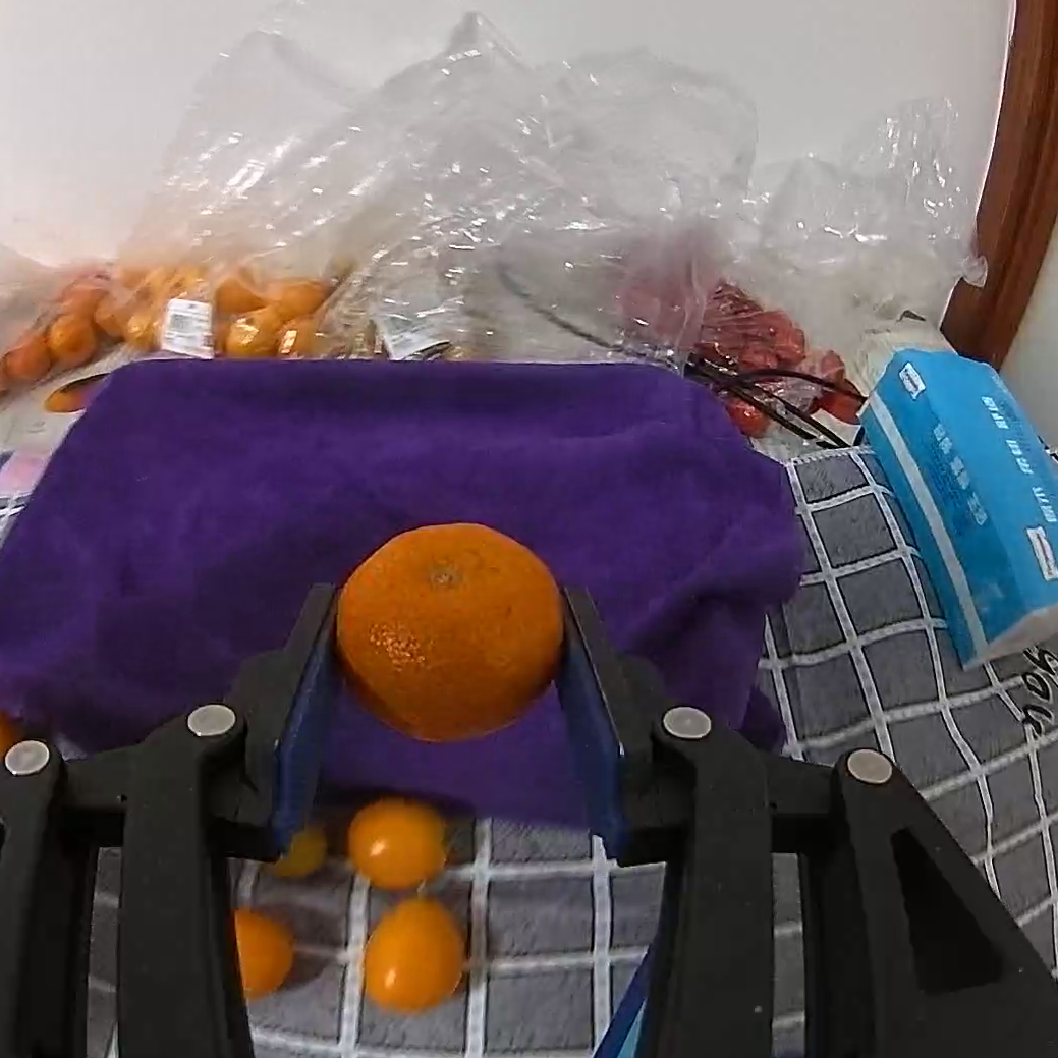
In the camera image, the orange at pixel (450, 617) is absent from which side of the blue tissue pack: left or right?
Right.
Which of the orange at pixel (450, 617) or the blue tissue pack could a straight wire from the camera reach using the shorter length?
The orange.
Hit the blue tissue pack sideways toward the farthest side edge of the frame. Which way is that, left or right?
Left.
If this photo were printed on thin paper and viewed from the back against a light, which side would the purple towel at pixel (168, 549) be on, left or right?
Right.
